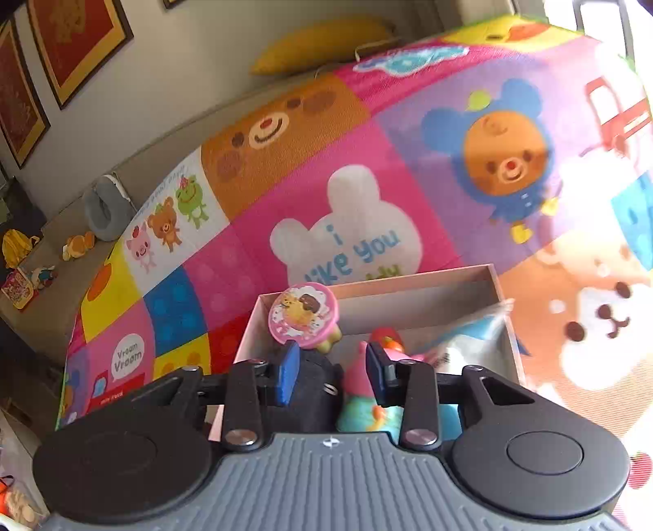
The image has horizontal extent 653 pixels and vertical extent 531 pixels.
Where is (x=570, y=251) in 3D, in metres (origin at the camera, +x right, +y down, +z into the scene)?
(0.251, -0.027, 0.247)

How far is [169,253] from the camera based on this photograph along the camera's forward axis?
1.202 feet

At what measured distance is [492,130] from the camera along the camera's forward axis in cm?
22.6

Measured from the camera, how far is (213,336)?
0.34m

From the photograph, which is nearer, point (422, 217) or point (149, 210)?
point (422, 217)

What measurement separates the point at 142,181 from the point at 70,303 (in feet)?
1.90

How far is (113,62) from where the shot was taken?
85.3 centimetres

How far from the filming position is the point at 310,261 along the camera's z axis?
0.32m

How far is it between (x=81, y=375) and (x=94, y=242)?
3.758ft

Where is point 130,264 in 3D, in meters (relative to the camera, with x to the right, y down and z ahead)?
(-0.302, -0.019, 0.385)

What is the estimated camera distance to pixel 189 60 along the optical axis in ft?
2.85

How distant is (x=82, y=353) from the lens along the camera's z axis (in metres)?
0.41

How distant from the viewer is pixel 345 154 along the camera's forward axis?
0.27m

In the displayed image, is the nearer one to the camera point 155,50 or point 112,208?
point 155,50

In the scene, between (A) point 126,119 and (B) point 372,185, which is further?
(A) point 126,119

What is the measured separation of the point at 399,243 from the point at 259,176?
0.16 meters

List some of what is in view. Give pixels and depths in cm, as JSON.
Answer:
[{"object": "disc", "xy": [302, 314], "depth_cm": 22.8}, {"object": "grey neck pillow", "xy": [104, 208], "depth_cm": 108.4}, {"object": "yellow cushion", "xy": [322, 44], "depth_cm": 64.2}]

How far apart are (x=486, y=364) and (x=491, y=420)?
12.2cm
